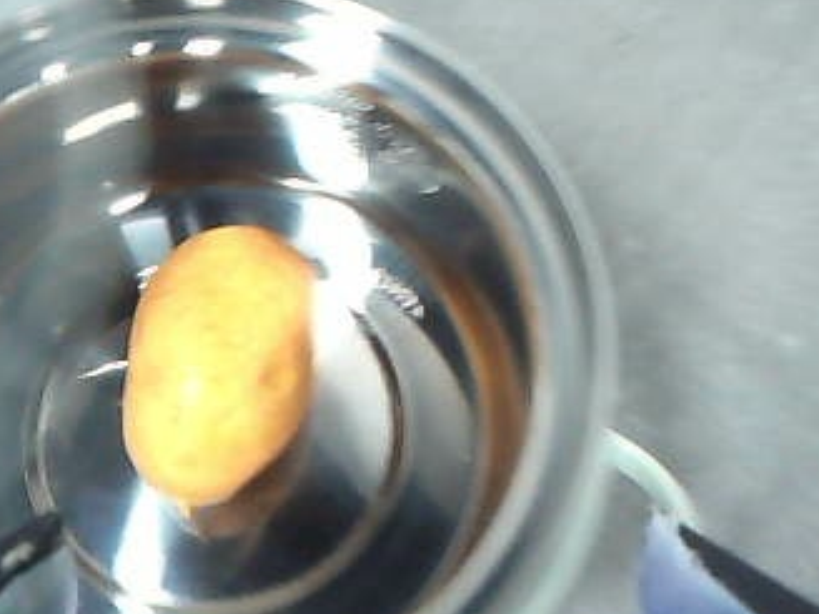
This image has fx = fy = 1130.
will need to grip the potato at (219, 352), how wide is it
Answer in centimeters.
Approximately 5.6 centimeters.
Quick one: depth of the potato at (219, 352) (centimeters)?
Approximately 33.4 centimeters.
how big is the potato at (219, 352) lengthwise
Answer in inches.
Approximately 3.4 inches.
